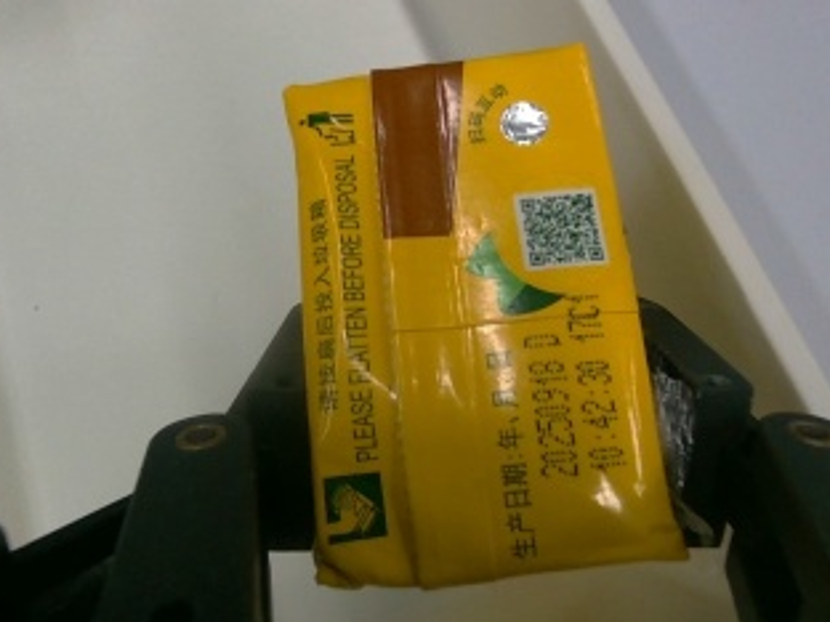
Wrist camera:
Judging by the image, how wide do you think the yellow carton is, in metres? Answer: 0.042 m
What would a ruler say the yellow carton is, lengthwise, in metres? Answer: 0.068 m
Say the depth of the yellow carton. [metres] Answer: 0.070 m
